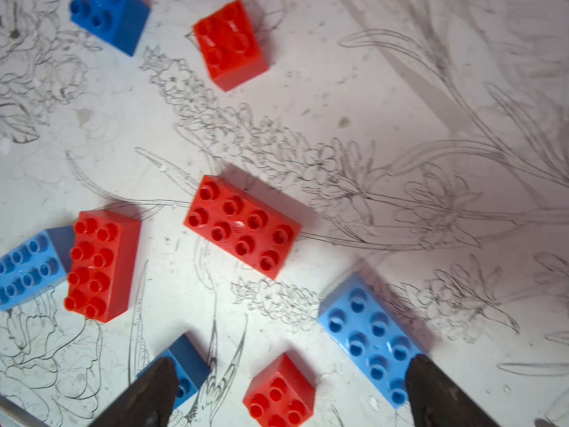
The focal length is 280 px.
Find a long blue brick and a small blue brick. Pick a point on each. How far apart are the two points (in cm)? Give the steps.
Long blue brick: at (373, 340), depth ≈ 15.3 cm
Small blue brick: at (187, 364), depth ≈ 18.0 cm
Offset in the image plane ≈ 11.6 cm
Depth offset = 18.0 − 15.3 = 2.7 cm
Total distance = √(offset in the image plane² + depth offset²) = √(11.6² + 2.7²) = 11.9 cm
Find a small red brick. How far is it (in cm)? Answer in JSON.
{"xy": [280, 395], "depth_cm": 16.4}
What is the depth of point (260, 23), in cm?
16.9
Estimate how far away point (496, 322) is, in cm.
16.0
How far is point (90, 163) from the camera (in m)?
0.196
